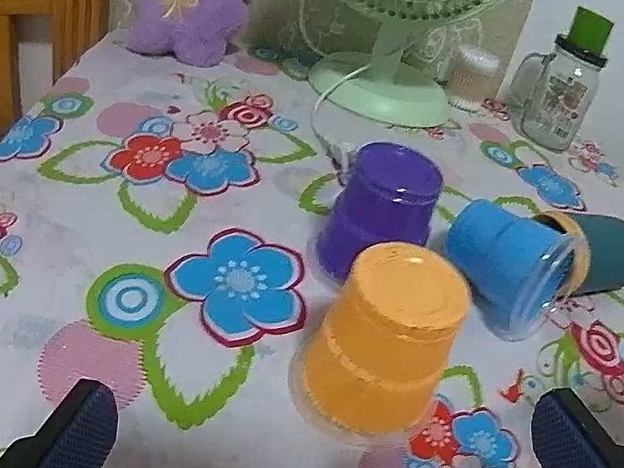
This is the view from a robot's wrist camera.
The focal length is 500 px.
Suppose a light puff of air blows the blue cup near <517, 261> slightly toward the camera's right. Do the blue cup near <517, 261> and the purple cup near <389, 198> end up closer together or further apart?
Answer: further apart
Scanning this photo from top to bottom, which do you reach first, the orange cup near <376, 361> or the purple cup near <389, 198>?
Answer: the purple cup
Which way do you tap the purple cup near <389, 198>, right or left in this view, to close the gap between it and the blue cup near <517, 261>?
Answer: right
